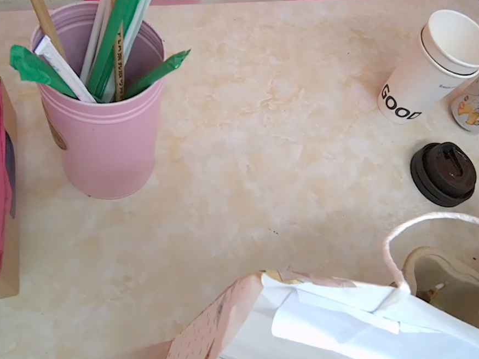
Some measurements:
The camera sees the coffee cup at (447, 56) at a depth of 0.441 metres.
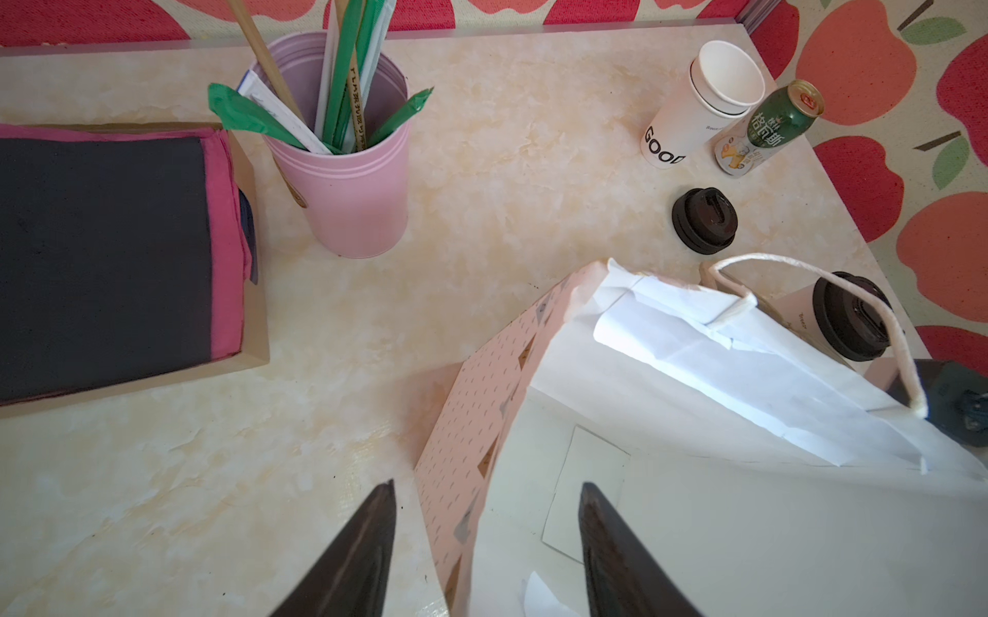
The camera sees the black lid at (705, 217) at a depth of 0.462 metres.
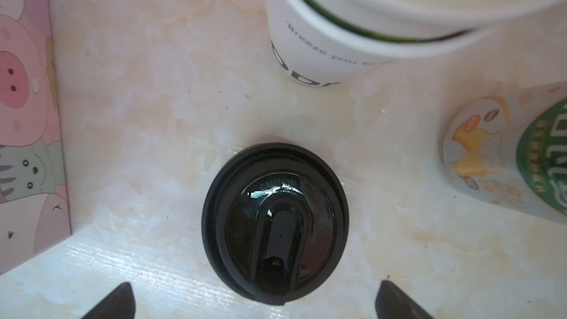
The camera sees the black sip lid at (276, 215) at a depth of 0.137 metres.
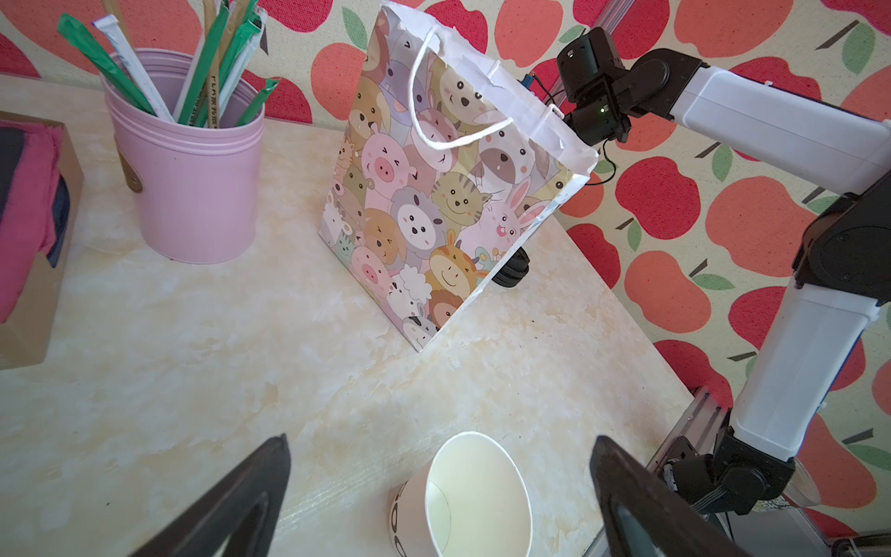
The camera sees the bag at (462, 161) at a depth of 0.271 metres.
